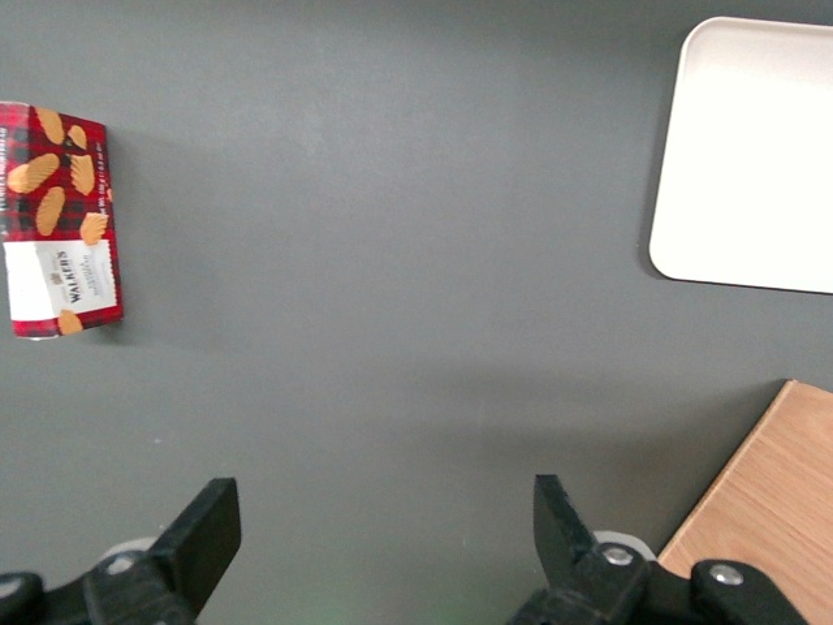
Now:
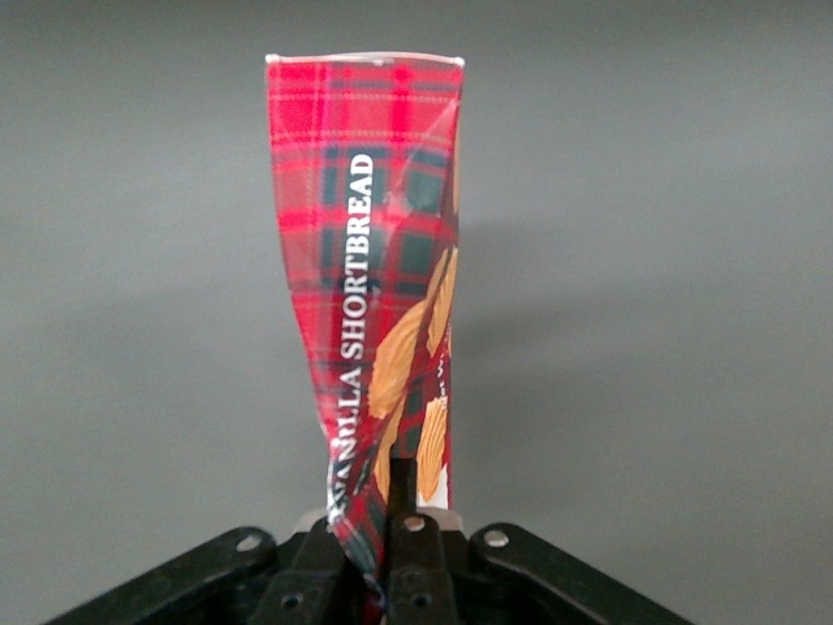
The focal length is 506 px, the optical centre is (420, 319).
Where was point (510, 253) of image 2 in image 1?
[337, 170]
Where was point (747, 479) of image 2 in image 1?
[474, 387]
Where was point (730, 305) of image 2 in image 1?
[487, 253]
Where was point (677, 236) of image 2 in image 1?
[458, 192]
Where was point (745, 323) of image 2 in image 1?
[495, 270]
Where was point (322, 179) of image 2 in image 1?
out of view
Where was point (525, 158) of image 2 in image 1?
[361, 106]
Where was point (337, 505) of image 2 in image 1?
moved
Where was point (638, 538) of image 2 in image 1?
[384, 406]
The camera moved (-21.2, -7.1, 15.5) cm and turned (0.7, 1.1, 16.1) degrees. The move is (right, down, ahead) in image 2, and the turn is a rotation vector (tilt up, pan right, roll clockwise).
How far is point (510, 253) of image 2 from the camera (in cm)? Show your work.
Same point in image 1: (337, 170)
Lens distortion: small
Without the rotation = (337, 170) rotated by (-0.7, -1.1, -16.1) degrees = (290, 206)
Parallax in x = 290 − 510 = -220 px
Pixels from centre = 290 − 420 = -130 px
Depth = (focal length × move right − pixels from centre × move ahead) / parallax = (506 × (-21.2) − (-130) × 15.5) / (-220) = (-10727.2 − (-2015)) / (-220) = -8712.2 / (-220) = 39.6 cm
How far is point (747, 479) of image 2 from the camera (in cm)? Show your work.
Same point in image 1: (474, 387)
Lens distortion: small
Without the rotation = (474, 387) rotated by (-0.7, -1.1, -16.1) degrees = (482, 377)
Parallax in x = 482 − 747 = -265 px
Pixels from centre = 482 − 420 = 62 px
Depth = (focal length × move right − pixels from centre × move ahead) / parallax = (506 × (-21.2) − 62 × 15.5) / (-265) = (-10727.2 − 961) / (-265) = -11688.2 / (-265) = 44.1 cm
